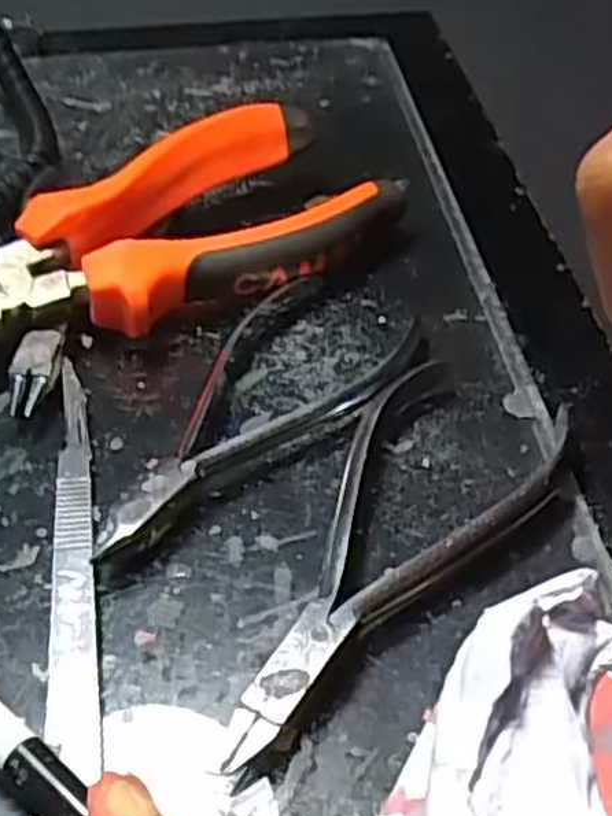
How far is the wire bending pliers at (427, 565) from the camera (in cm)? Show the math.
Opposite edges: (226, 726), (569, 422)
Actual size parallel to the image plane ≈ 10.7 cm
Size in the image = √((569 − 226)² + (726 − 422)²) = 458 px
Focal length ≈ 910 px
Depth = focal length × actual size / size in the image = 910 × 10.7 / 458 = 21.3 cm
